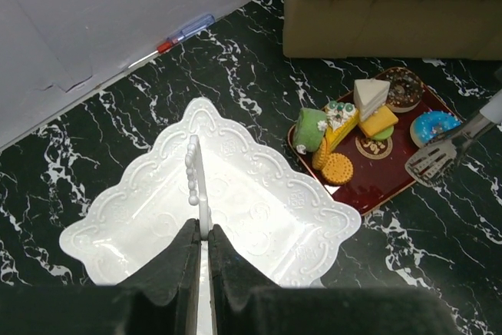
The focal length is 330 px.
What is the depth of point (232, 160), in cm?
23.5
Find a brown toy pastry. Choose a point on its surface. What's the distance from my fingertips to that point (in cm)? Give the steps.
Where the fingertips would meet: pixel (203, 227), depth ≈ 14.9 cm
Brown toy pastry: pixel (405, 87), depth ≈ 50.5 cm
Ahead = object depth - fingertip depth = 50.5 - 14.9 = 35.6 cm
Right of the fingertips ≈ 30.5 cm
Down from the fingertips ≈ -17.1 cm
Distance = √(ahead² + right² + down²) = √(35.6² + 30.5² + (-17.1)²) = 49.9 cm
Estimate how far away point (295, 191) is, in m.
0.23
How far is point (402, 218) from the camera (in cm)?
47.4
